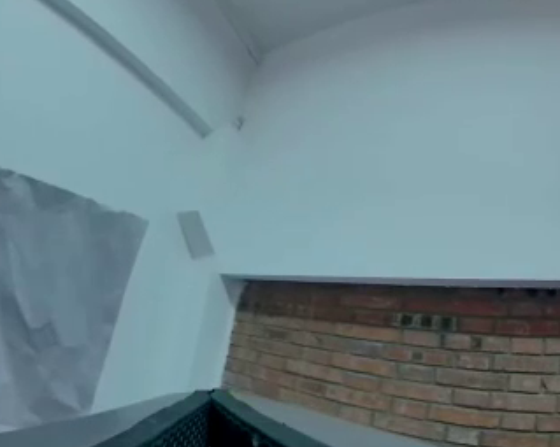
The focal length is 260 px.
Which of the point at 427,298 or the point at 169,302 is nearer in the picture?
the point at 427,298

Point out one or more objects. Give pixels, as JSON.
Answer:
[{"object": "brick wall", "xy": [462, 363]}, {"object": "white wall", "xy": [480, 170]}]

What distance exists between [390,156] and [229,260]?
2.533 ft

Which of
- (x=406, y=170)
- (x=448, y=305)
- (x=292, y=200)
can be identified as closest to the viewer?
(x=448, y=305)

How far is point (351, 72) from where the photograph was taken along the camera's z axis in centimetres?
133.8

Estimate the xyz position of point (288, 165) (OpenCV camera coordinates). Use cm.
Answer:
(4.3, -26.4, 124.0)

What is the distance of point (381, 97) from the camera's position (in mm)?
1173

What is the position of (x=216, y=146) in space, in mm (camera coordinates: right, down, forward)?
(-297, -386, 1278)

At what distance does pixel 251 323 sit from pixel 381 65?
1.381 metres

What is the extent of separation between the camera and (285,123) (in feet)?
4.548

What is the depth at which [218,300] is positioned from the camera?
111.1cm

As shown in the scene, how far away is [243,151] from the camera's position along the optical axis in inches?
56.31

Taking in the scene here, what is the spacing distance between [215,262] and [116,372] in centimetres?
61.9

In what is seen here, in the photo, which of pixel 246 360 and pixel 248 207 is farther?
pixel 248 207

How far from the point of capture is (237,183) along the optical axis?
134.2 centimetres

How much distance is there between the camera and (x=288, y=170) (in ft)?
4.025

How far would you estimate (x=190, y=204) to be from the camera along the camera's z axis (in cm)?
113.0

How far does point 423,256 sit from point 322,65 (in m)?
1.199
